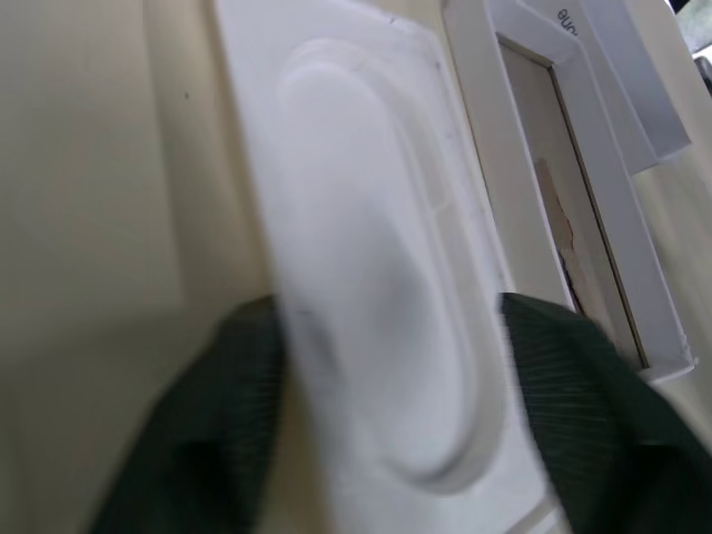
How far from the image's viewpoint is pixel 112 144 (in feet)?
0.312

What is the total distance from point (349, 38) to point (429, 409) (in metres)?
0.121

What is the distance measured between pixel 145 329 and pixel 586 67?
277 mm

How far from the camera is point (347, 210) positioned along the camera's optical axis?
125mm

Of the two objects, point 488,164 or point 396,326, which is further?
point 488,164

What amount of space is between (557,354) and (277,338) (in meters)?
0.052

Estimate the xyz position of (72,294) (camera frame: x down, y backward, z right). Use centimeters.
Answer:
(0.5, -8.2, -5.4)

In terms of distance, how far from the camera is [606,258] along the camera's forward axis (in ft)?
0.750

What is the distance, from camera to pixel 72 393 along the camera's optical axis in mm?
77

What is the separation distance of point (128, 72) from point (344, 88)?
2.54 inches

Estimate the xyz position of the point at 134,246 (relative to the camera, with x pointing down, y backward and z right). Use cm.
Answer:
(-0.5, -9.1, -4.7)

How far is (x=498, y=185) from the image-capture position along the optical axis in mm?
178

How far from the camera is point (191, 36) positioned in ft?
0.377

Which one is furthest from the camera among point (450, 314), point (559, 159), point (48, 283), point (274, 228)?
point (559, 159)

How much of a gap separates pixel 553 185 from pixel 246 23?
0.162 m

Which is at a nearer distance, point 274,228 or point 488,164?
point 274,228

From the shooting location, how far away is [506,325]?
0.097 m

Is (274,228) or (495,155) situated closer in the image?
(274,228)

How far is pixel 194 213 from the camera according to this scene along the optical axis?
0.331 ft

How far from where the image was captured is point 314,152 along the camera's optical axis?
124 mm

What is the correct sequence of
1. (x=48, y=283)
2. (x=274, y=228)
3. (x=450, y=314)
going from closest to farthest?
1. (x=48, y=283)
2. (x=274, y=228)
3. (x=450, y=314)

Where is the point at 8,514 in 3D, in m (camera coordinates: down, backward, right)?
(0.039, -0.068, -0.055)
